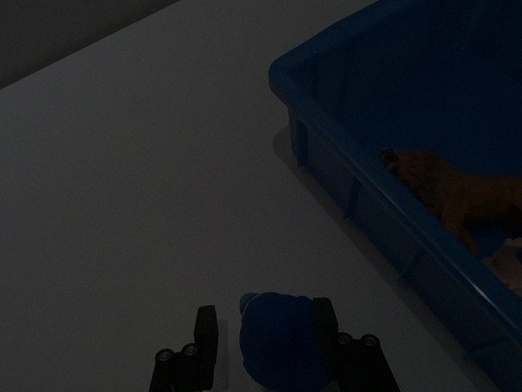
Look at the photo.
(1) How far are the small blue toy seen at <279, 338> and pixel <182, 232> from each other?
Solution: Looks like 3.9 in.
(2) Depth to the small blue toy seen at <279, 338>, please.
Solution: 6.0 in.
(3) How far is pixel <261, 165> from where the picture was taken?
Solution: 9.6 in or so.
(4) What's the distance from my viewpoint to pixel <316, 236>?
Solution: It's roughly 8.6 in from the lens.
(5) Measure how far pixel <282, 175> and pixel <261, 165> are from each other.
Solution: It's about 0.6 in.
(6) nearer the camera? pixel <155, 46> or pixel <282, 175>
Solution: Pixel <282, 175> is nearer the lens.
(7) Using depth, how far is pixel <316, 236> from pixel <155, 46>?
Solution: I get 8.3 in.
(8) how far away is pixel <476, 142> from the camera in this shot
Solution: Close to 9.3 in.
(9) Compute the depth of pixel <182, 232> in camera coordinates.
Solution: 8.9 in or so.
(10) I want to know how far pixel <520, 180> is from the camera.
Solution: Looks like 7.7 in.
